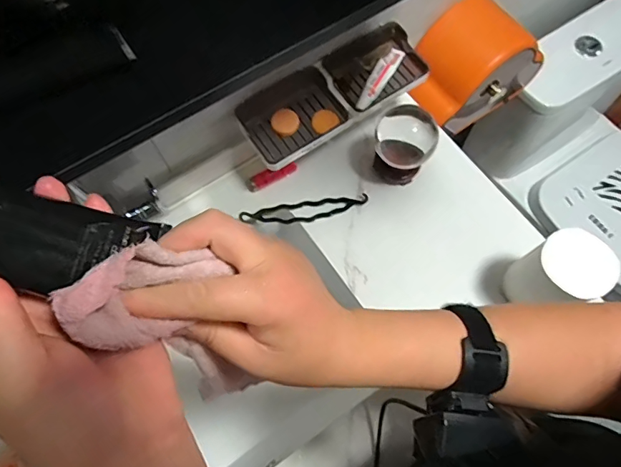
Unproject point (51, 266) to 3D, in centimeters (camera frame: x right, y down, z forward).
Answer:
(-12.7, 1.6, 22.1)

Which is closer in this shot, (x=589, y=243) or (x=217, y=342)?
(x=217, y=342)

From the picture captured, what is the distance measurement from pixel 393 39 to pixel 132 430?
0.635 m

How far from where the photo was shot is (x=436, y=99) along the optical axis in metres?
0.769

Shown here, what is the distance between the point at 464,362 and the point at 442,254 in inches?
14.65

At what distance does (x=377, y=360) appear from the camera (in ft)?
0.973

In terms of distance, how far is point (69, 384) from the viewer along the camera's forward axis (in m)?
0.201

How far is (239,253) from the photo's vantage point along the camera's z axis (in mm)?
255

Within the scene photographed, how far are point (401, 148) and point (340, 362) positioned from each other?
409mm

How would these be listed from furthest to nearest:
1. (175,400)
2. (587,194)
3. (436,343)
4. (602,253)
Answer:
(587,194)
(602,253)
(436,343)
(175,400)

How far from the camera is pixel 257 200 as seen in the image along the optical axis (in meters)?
0.680

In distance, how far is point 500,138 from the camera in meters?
1.226

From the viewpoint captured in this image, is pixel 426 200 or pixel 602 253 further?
pixel 426 200

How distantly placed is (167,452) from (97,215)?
12.7 cm

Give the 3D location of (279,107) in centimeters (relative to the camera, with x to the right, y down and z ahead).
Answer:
(-4.4, -17.8, 63.8)

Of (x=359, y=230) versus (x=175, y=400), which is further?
(x=359, y=230)

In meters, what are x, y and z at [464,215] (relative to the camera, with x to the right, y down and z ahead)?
(0.234, -0.028, 0.684)

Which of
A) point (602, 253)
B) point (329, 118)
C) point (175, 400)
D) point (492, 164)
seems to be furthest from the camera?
point (492, 164)

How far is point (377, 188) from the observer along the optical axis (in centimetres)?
69.4

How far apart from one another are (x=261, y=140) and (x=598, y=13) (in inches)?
35.24

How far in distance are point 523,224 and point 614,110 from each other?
0.768 m

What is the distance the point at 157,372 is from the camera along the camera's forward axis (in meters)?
0.243

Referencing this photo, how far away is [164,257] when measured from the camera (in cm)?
23.3
